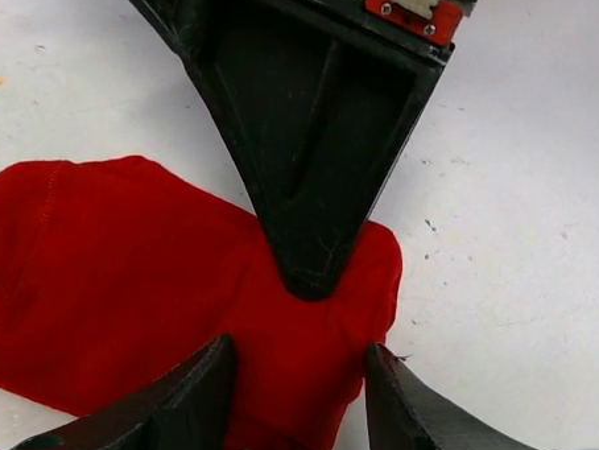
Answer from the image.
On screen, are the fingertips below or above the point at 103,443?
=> above
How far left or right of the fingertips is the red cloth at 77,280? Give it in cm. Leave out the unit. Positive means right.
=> -6.5
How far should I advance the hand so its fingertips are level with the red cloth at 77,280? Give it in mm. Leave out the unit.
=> 16
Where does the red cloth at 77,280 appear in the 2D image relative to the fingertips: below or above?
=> above
